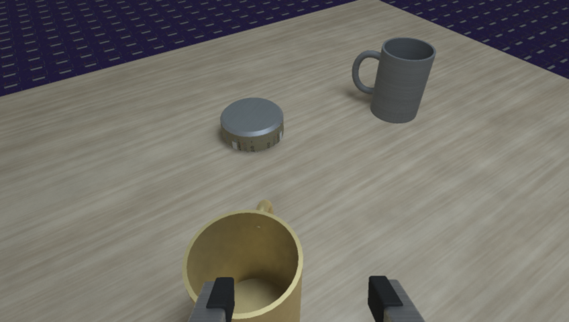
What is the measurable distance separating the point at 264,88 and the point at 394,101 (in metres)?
0.211

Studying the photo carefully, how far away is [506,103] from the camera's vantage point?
1.732ft

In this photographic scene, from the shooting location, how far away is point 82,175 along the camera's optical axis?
1.403ft

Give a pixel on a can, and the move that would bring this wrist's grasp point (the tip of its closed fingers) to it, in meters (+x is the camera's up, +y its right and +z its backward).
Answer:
(252, 125), offset (0.108, -0.049, -0.277)

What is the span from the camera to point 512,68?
1.980ft

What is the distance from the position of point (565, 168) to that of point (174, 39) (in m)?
2.588

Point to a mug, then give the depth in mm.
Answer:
[250, 262], 302 mm

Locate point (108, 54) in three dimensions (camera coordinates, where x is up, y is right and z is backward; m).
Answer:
(0.751, -1.235, -2.398)

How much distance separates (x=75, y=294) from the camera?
31.8cm

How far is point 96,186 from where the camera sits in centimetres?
41.4

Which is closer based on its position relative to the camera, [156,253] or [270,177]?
[156,253]

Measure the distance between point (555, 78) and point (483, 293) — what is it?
465mm

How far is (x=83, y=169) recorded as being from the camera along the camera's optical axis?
43.5cm

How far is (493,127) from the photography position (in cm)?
48.6

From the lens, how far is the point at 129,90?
567 millimetres

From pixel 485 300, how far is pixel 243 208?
0.828ft

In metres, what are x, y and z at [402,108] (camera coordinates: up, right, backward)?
(0.073, 0.164, -0.477)

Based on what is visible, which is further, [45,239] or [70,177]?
[70,177]

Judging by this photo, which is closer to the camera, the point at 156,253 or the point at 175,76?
the point at 156,253
